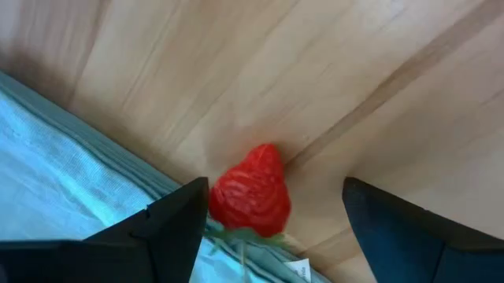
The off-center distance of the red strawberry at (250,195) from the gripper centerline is 1.1 centimeters to the left.
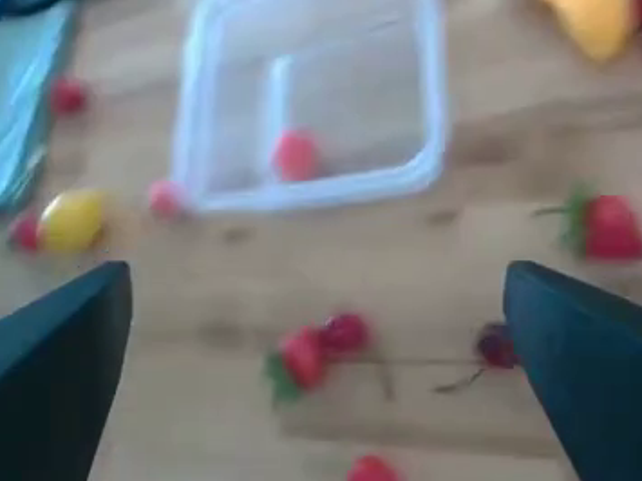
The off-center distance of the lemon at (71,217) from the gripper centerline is 17.6 centimeters to the left.
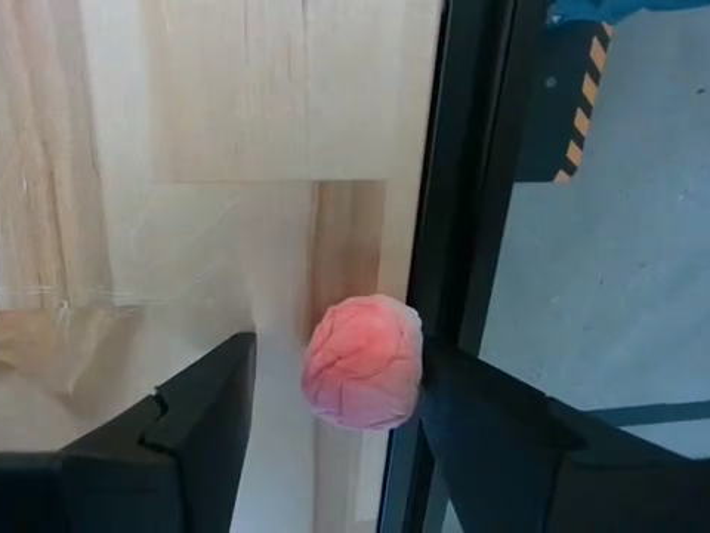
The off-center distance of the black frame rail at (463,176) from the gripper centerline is 2.7 centimeters to the right.
